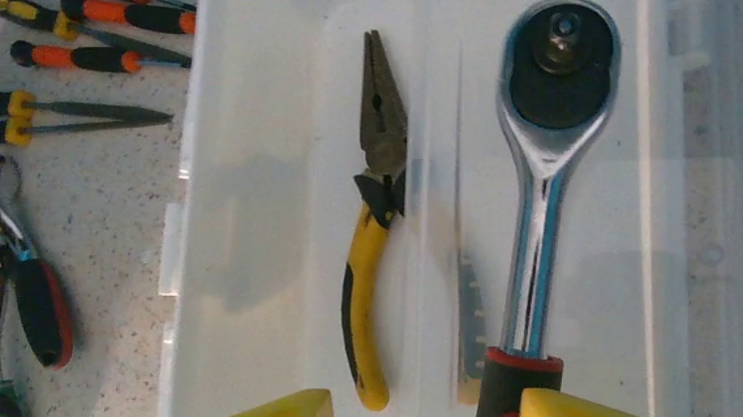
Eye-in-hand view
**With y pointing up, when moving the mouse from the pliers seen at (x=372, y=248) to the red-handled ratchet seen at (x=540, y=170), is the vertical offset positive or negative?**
positive

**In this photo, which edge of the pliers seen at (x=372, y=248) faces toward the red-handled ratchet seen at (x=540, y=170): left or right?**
right

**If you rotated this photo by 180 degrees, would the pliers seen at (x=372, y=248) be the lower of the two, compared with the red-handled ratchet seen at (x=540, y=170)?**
no

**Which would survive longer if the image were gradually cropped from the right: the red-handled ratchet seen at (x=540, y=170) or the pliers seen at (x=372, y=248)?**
the pliers

